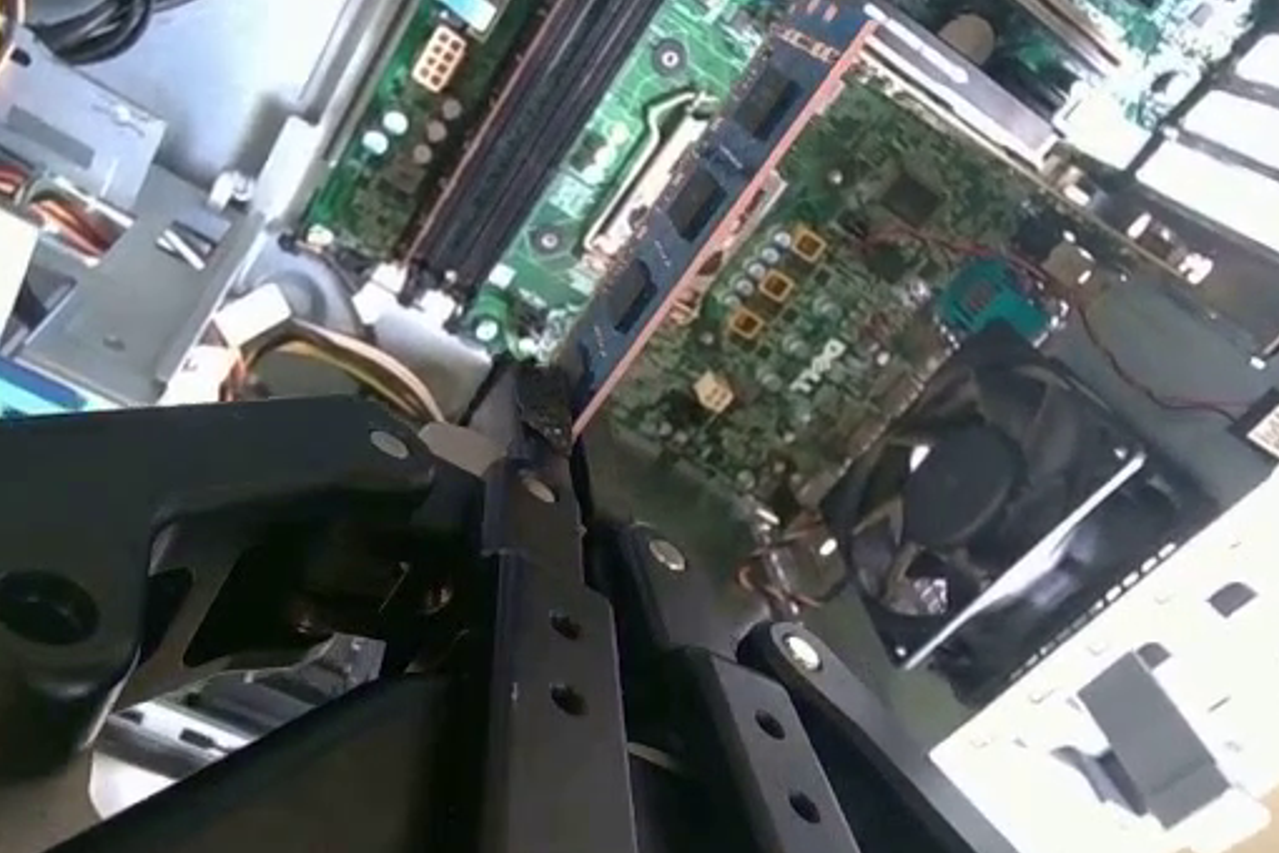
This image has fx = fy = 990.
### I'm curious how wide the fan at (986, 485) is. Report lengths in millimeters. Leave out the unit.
94

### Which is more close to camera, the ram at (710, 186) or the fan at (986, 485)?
ram

